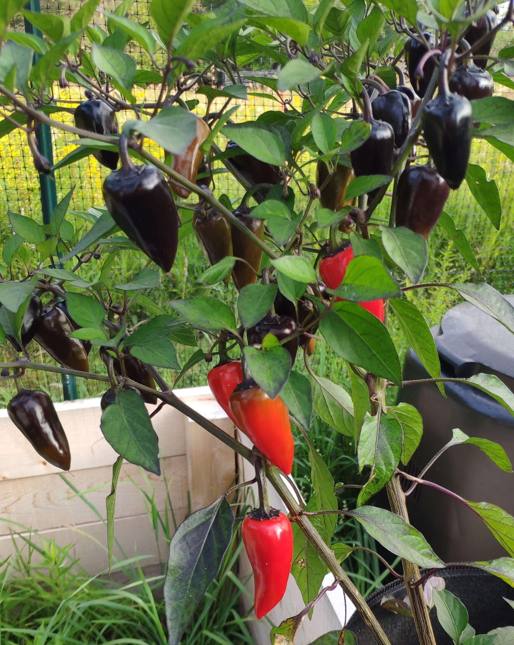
For the red ripe pepper at x=269, y=556 versus the hanging chili pepper at x=449, y=130, closer to the camera is the hanging chili pepper.
Based on the photo, the length of the hanging chili pepper at x=449, y=130 is estimated at 6 centimetres.
The camera's distance to the pepper plant branch at x=406, y=145 comes out to 43 centimetres.
